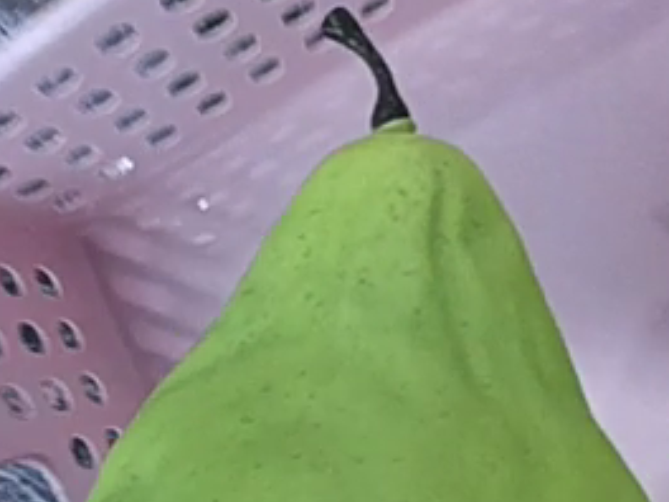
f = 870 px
Estimate the distance from the camera to the point at [249, 356]. Give it in cm.
=> 9.3 cm
Estimate the distance from the camera to the point at [145, 87]. Give it in cm.
=> 18.1 cm
Estimate the distance from the camera to the point at [614, 485]. Give it in cm.
=> 8.8 cm
Estimate the distance from the camera to the point at [594, 231]. Give it in cm.
=> 20.0 cm
Estimate the distance from the camera to the point at [366, 112]. Give it in cm.
=> 21.5 cm
Estimate the distance from the camera to the point at [622, 193]. Give it in cm.
=> 19.9 cm
How far apart are the point at [145, 87] and the point at [614, 485] in real space, point to point (cm)?
=> 13.1 cm
I'd like the distance from the camera to the point at [655, 457]. Give it in cm.
=> 19.2 cm
